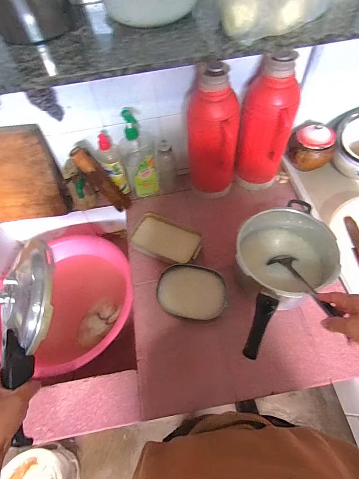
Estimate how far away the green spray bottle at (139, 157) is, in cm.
74.5
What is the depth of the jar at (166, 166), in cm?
79.2
